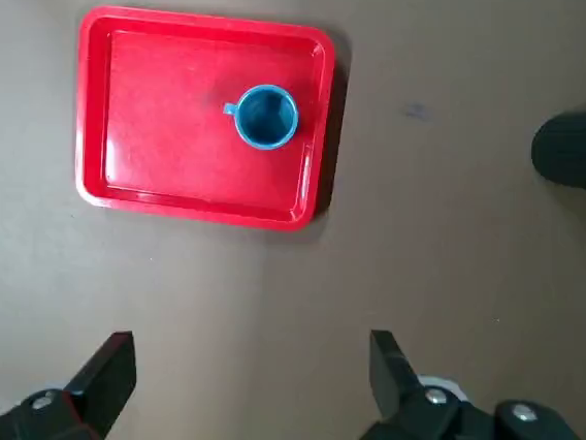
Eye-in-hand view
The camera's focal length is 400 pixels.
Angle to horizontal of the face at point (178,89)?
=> 1°
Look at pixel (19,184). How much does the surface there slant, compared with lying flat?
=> 0°
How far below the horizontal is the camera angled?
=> 77°
